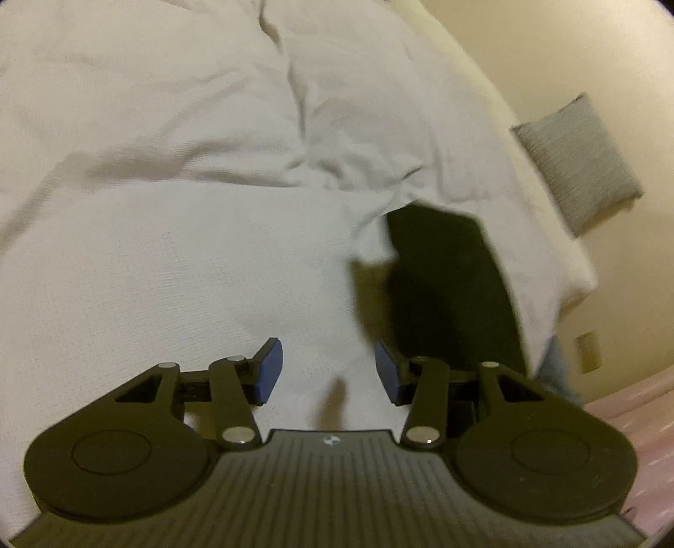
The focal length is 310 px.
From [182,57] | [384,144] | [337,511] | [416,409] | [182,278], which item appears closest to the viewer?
[337,511]

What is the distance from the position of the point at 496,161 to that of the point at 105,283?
88.0 centimetres

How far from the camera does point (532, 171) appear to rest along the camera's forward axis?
2.855 feet

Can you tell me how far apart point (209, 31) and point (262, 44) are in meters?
0.075

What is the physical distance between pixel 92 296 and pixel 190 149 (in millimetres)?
117

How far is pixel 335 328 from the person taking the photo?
221 millimetres

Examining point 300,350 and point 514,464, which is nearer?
point 514,464

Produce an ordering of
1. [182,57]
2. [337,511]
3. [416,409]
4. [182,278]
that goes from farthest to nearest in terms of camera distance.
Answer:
[182,57]
[182,278]
[416,409]
[337,511]

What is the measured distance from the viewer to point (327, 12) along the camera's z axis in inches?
14.52

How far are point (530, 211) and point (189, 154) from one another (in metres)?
0.918

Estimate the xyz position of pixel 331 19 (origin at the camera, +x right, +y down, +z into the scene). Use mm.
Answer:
(5, -402, 367)

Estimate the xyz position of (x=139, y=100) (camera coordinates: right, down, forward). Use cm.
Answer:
(-13.2, -12.4, 16.5)

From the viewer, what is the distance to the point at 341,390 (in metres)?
0.204

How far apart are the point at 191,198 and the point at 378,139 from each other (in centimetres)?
24.4

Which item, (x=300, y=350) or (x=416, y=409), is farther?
(x=300, y=350)

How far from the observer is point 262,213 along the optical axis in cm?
21.9

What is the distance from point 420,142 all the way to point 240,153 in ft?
0.885

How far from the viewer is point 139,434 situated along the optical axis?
54 millimetres

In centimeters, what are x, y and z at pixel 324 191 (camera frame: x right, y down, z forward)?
(-0.3, -7.9, 28.2)

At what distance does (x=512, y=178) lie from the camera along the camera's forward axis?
0.778 m

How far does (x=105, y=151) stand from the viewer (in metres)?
0.141

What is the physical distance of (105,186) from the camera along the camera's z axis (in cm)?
14.0

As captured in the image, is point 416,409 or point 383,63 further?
point 383,63
